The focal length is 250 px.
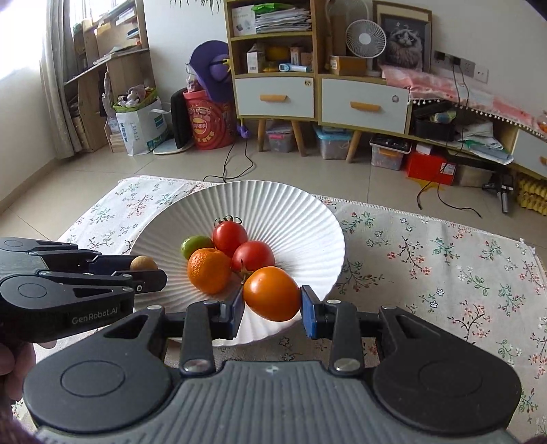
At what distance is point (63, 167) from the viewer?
1.582 m

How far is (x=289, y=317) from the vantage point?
13.0 cm

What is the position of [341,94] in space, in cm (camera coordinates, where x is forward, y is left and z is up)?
(89.0, -28.2, 55.2)

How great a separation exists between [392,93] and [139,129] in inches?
53.82

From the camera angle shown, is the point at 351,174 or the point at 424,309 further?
the point at 351,174

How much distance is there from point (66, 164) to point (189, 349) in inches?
95.66

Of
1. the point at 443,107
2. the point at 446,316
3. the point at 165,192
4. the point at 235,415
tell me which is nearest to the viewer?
the point at 235,415

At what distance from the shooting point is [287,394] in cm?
4.7

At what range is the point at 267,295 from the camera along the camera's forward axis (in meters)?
0.128

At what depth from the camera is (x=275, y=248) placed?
10.33 inches

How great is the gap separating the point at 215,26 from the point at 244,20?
0.354 meters

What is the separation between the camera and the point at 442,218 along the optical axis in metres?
0.787

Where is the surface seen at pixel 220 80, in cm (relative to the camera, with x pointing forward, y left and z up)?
(107.2, 25.0, 74.3)

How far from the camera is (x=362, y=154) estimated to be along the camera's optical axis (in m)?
1.123

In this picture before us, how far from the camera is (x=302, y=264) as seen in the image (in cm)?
22.9

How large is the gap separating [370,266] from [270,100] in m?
0.979

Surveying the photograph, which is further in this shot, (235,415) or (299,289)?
(299,289)

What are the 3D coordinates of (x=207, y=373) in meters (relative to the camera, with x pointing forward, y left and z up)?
(0.054, 0.016, -0.035)

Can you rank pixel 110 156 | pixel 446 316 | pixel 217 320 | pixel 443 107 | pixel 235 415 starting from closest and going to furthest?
pixel 235 415
pixel 217 320
pixel 446 316
pixel 443 107
pixel 110 156

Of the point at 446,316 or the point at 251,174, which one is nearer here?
the point at 446,316

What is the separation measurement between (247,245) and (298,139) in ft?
3.329

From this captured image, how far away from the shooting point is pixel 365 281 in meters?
0.241

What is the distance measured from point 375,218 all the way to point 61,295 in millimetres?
319
